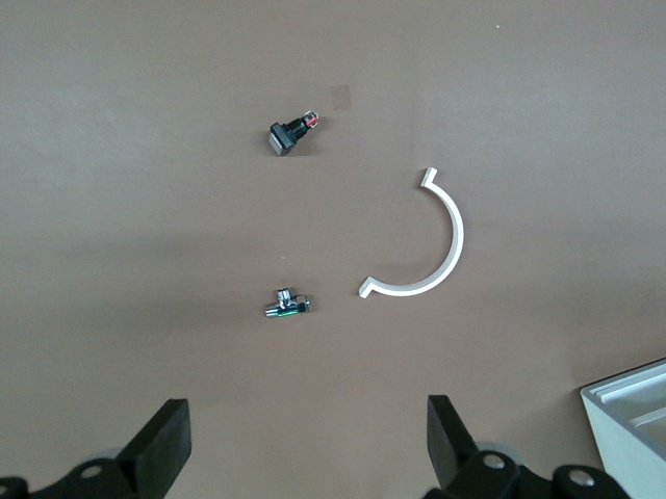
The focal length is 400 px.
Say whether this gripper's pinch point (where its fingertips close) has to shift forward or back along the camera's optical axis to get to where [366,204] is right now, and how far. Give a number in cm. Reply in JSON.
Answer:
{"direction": "forward", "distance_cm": 37.6}

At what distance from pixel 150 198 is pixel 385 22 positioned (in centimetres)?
37.7

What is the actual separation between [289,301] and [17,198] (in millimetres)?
386

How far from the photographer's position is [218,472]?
0.616 m

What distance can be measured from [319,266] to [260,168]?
153 millimetres

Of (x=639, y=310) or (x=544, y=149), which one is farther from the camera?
(x=639, y=310)

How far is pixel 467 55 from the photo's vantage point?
0.507 metres

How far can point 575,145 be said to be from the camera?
0.531 metres

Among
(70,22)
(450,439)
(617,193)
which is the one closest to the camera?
(450,439)

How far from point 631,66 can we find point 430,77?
10.19 inches

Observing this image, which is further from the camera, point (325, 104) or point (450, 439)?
point (325, 104)

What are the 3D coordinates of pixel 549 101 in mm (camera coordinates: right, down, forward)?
(278, -199, 520)

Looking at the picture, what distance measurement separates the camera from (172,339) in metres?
0.572

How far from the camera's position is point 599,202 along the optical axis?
0.546 m

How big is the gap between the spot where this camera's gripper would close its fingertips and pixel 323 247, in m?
0.393

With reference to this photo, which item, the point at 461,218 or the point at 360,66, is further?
the point at 461,218

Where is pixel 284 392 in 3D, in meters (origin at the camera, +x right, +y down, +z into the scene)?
(-0.076, 0.204, 0.592)

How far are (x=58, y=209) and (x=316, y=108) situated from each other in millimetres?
368

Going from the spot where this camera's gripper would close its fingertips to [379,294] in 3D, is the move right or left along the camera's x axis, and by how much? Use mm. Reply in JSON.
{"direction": "right", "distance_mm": 70}

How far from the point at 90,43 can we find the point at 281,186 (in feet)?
0.958

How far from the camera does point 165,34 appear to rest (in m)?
0.495

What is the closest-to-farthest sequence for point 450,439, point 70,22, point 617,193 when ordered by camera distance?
point 450,439 < point 70,22 < point 617,193

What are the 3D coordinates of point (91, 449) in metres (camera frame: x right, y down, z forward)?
(-0.370, 0.295, 0.603)

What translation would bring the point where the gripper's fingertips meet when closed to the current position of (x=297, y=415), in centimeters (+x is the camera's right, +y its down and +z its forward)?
(-4.8, 17.8, 43.5)

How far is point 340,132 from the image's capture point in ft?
1.713

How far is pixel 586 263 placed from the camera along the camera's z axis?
22.15 inches

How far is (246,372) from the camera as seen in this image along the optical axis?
0.584 meters
